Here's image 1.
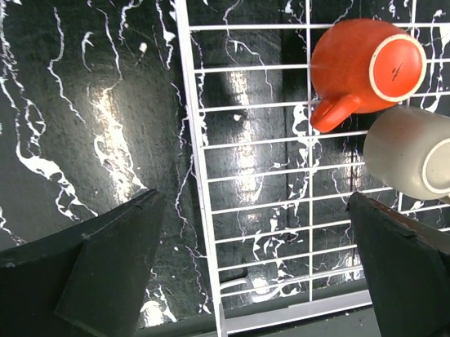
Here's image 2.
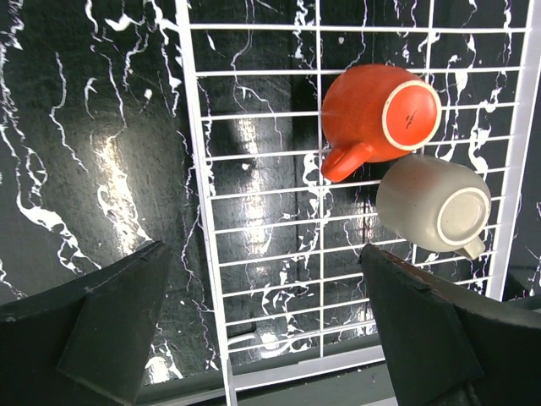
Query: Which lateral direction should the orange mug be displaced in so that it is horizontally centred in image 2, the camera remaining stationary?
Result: left
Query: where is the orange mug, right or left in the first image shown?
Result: right
